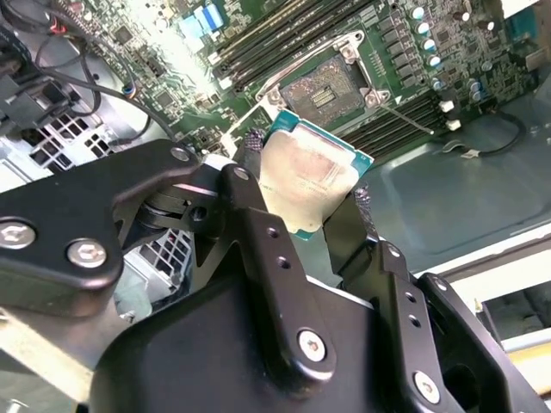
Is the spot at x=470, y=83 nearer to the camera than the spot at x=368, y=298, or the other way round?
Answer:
spot at x=368, y=298
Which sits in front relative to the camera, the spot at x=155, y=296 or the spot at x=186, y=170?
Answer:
spot at x=186, y=170
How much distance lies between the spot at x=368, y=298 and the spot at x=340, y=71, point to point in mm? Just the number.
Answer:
232
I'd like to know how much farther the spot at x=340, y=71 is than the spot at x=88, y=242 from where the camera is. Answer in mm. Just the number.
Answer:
222
